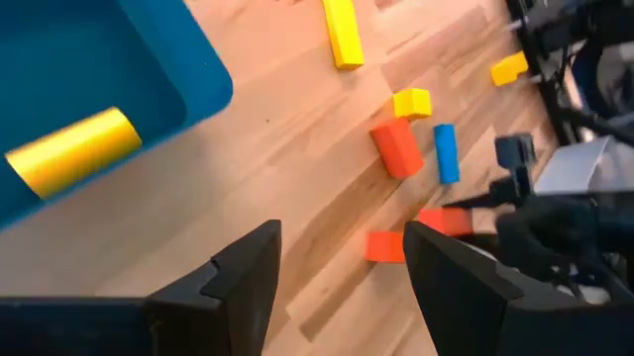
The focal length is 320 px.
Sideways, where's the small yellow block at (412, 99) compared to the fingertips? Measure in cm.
9.3 centimetres right, roughly.

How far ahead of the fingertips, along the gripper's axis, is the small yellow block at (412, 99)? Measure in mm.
Approx. 272 millimetres.

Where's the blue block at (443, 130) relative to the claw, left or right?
That's right.

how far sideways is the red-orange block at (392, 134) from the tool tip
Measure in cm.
Close to 6.6 centimetres right.

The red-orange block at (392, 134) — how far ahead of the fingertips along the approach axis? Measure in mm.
235 millimetres.

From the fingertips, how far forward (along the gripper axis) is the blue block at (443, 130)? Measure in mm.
313 millimetres.

